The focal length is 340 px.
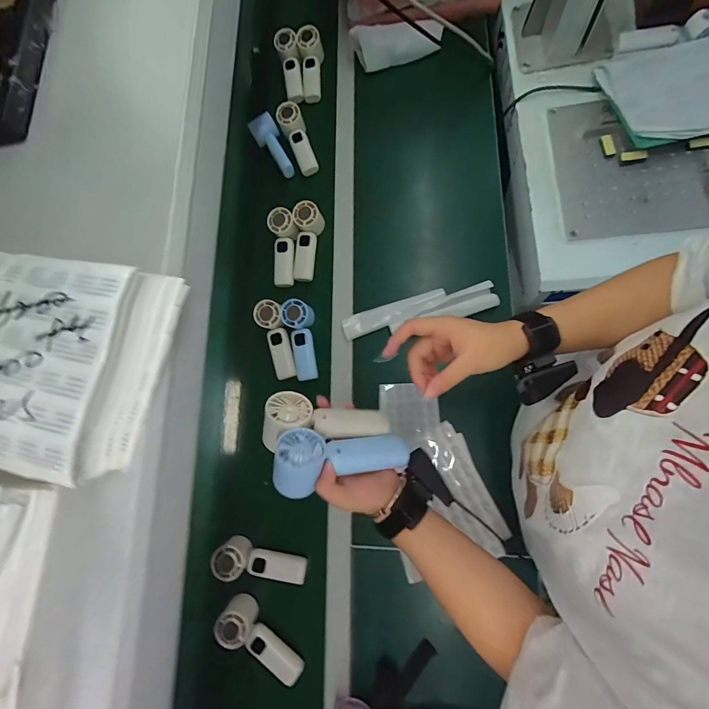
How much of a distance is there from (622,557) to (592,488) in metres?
0.05

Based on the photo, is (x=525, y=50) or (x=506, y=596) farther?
(x=525, y=50)

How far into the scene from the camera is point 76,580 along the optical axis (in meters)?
0.21

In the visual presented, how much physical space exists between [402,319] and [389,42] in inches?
23.51

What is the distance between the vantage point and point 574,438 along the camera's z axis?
12.13 inches

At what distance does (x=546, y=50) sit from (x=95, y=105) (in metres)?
0.82

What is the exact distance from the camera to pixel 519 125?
0.65 meters

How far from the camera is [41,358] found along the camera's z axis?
18.3 centimetres

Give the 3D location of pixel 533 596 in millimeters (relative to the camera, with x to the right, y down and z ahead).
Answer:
(186, 252, 358)

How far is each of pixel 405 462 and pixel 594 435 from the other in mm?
192

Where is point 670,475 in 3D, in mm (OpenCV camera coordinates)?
(212, 81, 230)

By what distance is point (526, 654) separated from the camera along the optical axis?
305 mm

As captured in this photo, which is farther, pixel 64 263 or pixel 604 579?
pixel 604 579

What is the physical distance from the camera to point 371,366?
656mm

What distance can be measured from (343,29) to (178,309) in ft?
2.85

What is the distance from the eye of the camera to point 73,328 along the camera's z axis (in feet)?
0.60

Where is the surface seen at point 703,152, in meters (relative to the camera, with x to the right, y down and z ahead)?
(0.581, -0.336, 0.572)

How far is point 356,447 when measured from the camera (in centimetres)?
39.8

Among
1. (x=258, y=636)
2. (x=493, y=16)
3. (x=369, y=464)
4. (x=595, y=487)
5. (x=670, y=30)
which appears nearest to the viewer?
(x=595, y=487)

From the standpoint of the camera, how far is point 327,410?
0.42m

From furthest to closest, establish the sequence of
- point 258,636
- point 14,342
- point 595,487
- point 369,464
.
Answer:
point 258,636, point 369,464, point 595,487, point 14,342

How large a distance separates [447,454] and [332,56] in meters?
0.90

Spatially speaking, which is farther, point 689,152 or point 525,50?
point 525,50
